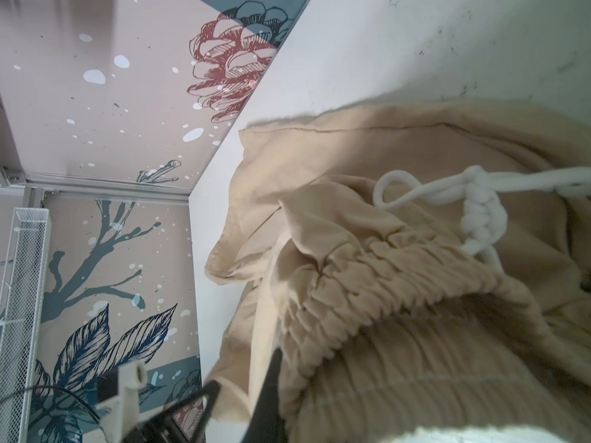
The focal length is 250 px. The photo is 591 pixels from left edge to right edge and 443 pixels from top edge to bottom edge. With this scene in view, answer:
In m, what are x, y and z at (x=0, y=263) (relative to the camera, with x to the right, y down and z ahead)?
(-0.658, 0.088, 0.547)

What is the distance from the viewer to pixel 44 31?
356 millimetres

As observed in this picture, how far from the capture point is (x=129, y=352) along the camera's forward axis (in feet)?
2.058

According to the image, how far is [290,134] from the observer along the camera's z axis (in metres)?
0.360

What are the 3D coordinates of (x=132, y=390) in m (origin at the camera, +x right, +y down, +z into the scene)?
(-0.201, 0.194, 0.306)

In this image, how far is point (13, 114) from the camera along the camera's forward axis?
459mm

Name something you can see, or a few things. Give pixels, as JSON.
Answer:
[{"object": "white drawstring", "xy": [477, 199]}, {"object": "bunched elastic waistband", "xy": [381, 268]}]

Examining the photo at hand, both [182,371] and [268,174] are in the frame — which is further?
[182,371]

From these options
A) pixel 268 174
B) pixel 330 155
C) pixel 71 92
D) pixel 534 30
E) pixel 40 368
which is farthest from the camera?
pixel 40 368

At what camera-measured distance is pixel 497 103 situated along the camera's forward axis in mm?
173

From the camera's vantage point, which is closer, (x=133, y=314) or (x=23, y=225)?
(x=23, y=225)

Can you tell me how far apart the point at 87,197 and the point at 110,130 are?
0.247 metres

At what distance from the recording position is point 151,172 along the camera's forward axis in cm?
69.8

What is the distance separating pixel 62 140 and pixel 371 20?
0.652 metres

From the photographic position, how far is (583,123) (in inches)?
5.69

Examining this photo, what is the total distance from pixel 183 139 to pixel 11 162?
373mm

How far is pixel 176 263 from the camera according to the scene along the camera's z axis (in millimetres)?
759

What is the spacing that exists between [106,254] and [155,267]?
4.80 inches
